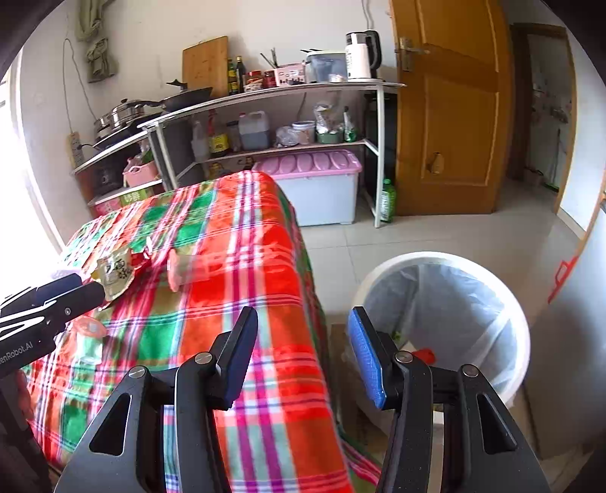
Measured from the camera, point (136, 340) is 18.2 centimeters away.
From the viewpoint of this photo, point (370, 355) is 7.9 centimeters away.
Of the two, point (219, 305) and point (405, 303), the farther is point (405, 303).
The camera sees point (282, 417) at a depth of 13.0 centimeters.
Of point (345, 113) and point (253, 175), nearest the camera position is point (253, 175).
